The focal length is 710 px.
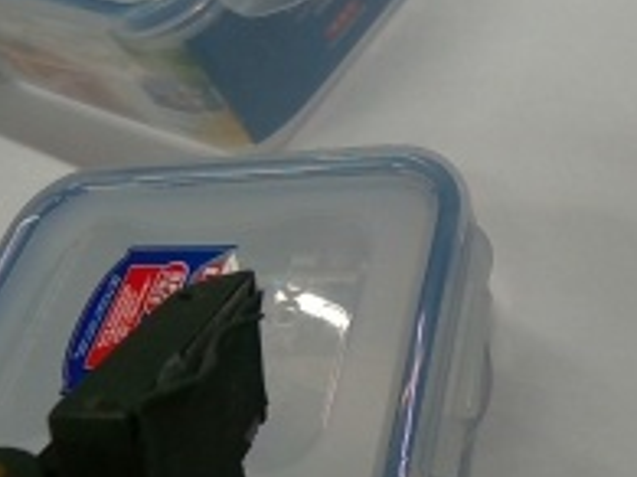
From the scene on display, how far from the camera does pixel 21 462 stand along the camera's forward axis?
7.1cm

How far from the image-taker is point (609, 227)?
18.3 cm

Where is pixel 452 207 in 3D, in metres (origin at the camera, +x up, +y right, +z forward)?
(0.006, 0.027, 0.143)

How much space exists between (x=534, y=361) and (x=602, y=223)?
0.04m

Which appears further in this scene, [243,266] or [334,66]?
[334,66]

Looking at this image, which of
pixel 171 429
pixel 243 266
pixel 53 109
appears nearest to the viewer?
pixel 171 429

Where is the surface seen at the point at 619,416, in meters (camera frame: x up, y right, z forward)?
(-0.041, 0.069, 0.153)

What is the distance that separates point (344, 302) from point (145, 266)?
52 mm

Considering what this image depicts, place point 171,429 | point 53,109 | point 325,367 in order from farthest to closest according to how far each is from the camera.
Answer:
point 53,109
point 325,367
point 171,429

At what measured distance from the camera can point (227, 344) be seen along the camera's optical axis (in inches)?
3.46

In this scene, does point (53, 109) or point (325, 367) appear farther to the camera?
point (53, 109)

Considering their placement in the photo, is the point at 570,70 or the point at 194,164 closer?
the point at 194,164

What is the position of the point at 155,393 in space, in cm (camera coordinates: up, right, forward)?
(-1.5, -1.5, 7.3)

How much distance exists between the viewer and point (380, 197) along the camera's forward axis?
0.500 ft

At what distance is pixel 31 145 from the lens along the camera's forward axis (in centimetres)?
32.5

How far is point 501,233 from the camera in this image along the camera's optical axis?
197mm

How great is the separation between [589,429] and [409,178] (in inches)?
2.81

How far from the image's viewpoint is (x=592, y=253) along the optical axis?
0.18 meters

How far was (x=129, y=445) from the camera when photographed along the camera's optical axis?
0.07 m

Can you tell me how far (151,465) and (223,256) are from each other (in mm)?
92

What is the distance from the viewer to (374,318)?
0.442 ft

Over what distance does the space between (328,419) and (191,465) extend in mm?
52

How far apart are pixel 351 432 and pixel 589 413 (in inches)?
2.63
